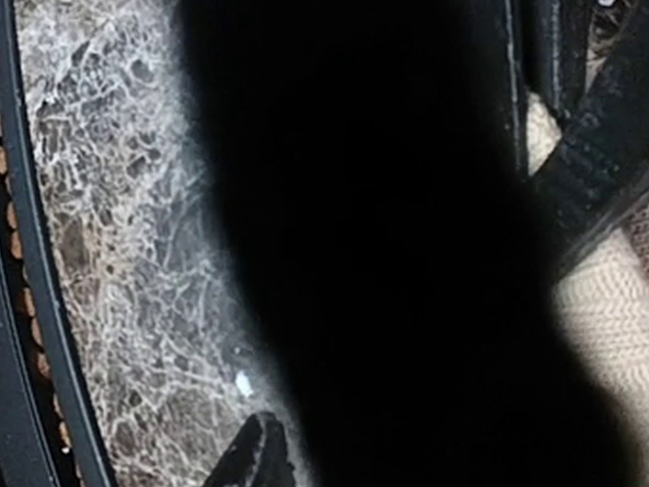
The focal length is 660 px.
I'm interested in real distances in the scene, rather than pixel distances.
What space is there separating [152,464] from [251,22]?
10.0 cm

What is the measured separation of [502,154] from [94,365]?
0.11 m

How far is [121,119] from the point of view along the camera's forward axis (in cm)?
14.8

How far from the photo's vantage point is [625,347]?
3.87 inches

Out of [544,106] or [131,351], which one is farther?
[131,351]

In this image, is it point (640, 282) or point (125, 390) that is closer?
point (640, 282)

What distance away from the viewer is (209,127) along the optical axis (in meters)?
0.14

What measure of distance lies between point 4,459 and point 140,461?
0.158 feet

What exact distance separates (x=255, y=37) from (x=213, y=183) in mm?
33

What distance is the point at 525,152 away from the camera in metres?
0.08

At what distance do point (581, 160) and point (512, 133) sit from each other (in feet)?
0.05

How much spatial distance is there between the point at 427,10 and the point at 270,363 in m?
0.08

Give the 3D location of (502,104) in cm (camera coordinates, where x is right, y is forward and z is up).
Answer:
(2.3, 8.0, 1.8)

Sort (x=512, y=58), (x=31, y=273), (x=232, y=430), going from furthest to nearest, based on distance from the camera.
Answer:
(x=31, y=273) > (x=232, y=430) > (x=512, y=58)

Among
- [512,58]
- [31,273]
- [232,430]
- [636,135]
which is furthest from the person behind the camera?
[31,273]

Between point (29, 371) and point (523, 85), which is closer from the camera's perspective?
point (523, 85)

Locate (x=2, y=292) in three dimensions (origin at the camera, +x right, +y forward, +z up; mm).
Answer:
(-85, 160, -14)

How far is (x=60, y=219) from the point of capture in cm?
15.3

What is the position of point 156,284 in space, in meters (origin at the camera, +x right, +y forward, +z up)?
(-0.037, 0.141, -0.009)

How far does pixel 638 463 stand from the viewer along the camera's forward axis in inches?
3.89

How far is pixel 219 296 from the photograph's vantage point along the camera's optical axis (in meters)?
0.14

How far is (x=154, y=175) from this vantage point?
5.64 inches

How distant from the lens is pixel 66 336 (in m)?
0.15
